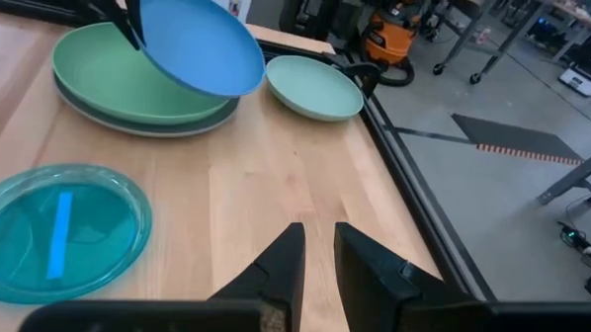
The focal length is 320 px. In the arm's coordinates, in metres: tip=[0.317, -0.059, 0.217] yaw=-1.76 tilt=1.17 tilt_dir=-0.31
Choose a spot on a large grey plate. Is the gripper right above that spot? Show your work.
Large grey plate: at (146, 128)
Spot straight below the gripper: below the image
Gap right in the image ≈ -0.140 m
Gap up in the image ≈ 0.269 m
Image right, in the arm's axes = (cos(yaw), sin(yaw)) = (cos(-1.76), sin(-1.76)) = (-0.188, -0.982)
Image up, in the arm's axes = (-sin(yaw), cos(yaw)) = (0.982, -0.188)
Move = gap right · image right + gap up · image up = -0.140 · (-0.188, -0.982) + 0.269 · (0.982, -0.188) = (0.290, 0.087) m
Target = tip + move = (0.317, -0.059) + (0.290, 0.087) = (0.607, 0.028) m
Distance to move = √(0.290² + 0.087²) = 0.303 m
Lined up (within 0.02 m)? 0.303 ≥ 0.02, so no
